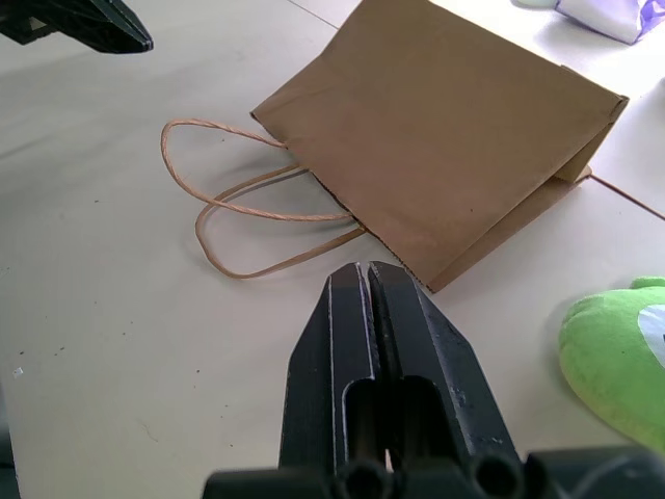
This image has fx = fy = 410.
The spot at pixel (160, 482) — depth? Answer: Around 18.2 cm.
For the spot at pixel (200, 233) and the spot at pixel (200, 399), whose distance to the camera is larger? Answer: The spot at pixel (200, 233).
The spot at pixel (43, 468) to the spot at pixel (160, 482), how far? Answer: Around 5.6 cm.
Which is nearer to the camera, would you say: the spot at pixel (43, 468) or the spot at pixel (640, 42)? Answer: The spot at pixel (43, 468).
